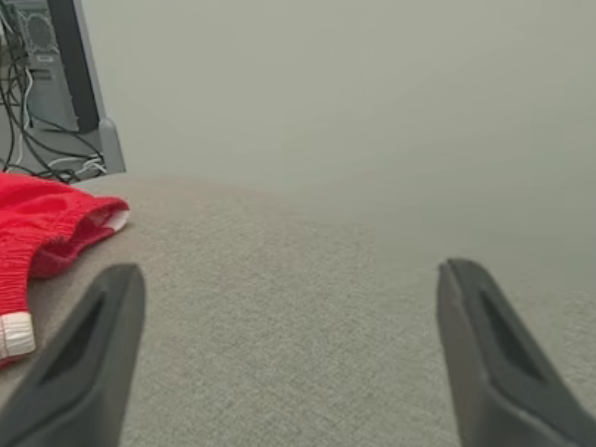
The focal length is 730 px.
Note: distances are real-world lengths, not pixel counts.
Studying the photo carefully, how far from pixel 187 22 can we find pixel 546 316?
2.354 ft

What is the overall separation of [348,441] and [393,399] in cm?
3.1

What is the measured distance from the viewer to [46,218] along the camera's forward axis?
447mm

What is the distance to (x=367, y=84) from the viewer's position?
77.9 centimetres

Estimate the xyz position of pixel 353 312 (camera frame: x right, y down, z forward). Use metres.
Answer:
(0.028, 0.044, 0.363)

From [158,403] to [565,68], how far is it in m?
0.471

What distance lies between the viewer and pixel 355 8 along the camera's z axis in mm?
749

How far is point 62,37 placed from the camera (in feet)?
5.635

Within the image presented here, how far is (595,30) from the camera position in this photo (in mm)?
590

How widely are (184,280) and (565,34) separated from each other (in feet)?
1.299

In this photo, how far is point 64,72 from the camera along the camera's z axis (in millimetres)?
1742

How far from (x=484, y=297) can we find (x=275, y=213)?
0.412 meters

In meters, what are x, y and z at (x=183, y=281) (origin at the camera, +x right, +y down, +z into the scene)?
(-0.065, 0.033, 0.407)

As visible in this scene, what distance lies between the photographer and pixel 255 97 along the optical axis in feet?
2.989

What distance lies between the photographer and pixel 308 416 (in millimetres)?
290

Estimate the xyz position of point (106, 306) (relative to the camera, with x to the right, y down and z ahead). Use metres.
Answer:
(-0.025, 0.011, 0.093)

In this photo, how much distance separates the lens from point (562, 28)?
1.992 feet
